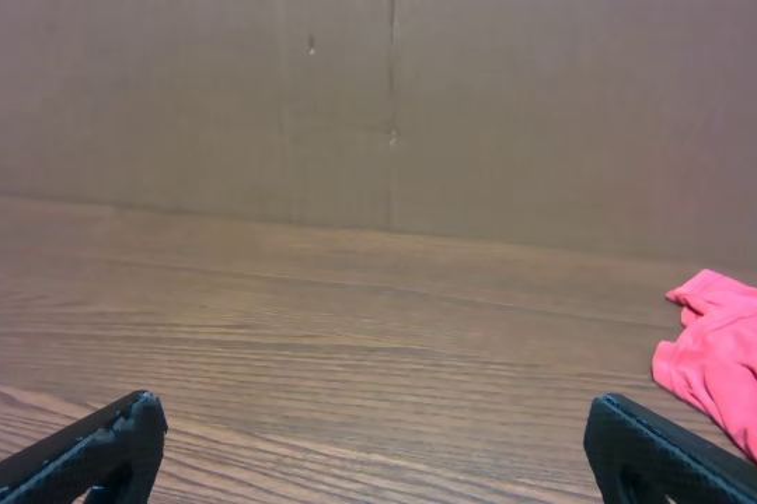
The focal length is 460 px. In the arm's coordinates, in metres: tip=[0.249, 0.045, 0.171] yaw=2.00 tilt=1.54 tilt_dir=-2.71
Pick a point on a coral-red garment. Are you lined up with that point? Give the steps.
Coral-red garment: pixel (752, 367)
Going straight down, the gripper lands: below the image
Gap right in the image ≈ 0.308 m
Gap up in the image ≈ 0.218 m
Image right, in the arm's axes = (cos(yaw), sin(yaw)) = (cos(2.00), sin(2.00)) = (-0.416, 0.909)
Image up, in the arm's axes = (-sin(yaw), cos(yaw)) = (-0.909, -0.416)
Move = gap right × image right + gap up × image up = 0.308 × (-0.416, 0.909) + 0.218 × (-0.909, -0.416) = (-0.326, 0.189) m
Goal = tip + move = (0.249, 0.045) + (-0.326, 0.189) = (-0.077, 0.234) m
Length of the move = √((-0.326)² + 0.189²) = 0.377 m
Lined up (within 0.02 m)? 0.377 ≥ 0.02, so no
